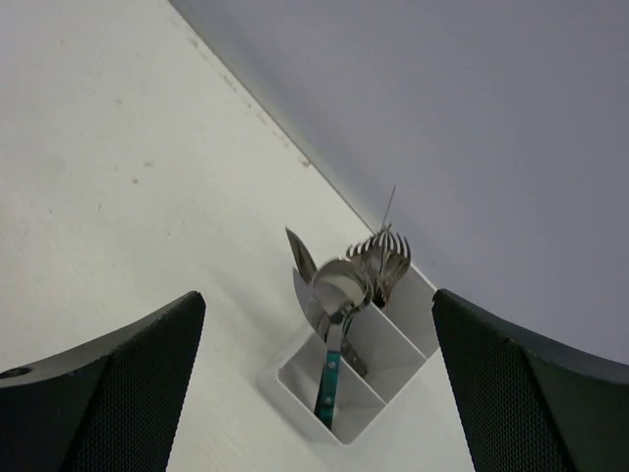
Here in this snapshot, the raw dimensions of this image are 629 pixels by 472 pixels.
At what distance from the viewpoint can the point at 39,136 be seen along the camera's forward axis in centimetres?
40.1

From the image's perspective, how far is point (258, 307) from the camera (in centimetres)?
42.8

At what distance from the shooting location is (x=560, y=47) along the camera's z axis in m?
0.326

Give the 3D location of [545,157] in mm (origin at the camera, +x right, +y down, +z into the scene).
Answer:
(223, -84, 383)

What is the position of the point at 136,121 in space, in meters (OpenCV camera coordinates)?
(-0.220, -0.143, 0.454)

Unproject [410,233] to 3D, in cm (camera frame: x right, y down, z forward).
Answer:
(12.5, -1.2, 55.2)

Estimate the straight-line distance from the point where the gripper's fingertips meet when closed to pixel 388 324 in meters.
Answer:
0.225

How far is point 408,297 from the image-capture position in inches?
15.14

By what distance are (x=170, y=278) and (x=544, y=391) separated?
0.383 meters

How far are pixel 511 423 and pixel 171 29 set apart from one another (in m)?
0.609

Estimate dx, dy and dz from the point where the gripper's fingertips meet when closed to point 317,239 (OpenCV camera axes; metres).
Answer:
(-0.004, -0.021, 0.346)

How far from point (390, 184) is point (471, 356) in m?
0.436

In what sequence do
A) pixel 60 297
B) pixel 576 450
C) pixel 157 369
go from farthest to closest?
pixel 60 297
pixel 157 369
pixel 576 450

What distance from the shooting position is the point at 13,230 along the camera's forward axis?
35.8 cm

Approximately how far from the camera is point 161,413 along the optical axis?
10.8 centimetres

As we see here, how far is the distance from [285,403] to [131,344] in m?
0.307

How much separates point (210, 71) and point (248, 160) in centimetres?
14.7

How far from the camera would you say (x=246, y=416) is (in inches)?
14.92

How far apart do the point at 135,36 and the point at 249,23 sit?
0.151 meters

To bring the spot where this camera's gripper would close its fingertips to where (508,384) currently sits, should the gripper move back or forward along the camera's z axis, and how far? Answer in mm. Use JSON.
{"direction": "back", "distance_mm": 61}

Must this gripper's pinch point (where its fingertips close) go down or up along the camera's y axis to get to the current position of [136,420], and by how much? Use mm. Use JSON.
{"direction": "down", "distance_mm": 26}

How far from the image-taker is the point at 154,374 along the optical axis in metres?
0.104

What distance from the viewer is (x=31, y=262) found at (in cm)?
35.4

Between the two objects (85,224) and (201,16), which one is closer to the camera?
(85,224)

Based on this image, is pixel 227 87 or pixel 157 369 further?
pixel 227 87

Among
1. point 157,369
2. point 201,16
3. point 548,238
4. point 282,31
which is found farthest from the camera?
point 201,16

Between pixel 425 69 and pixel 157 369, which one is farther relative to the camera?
pixel 425 69
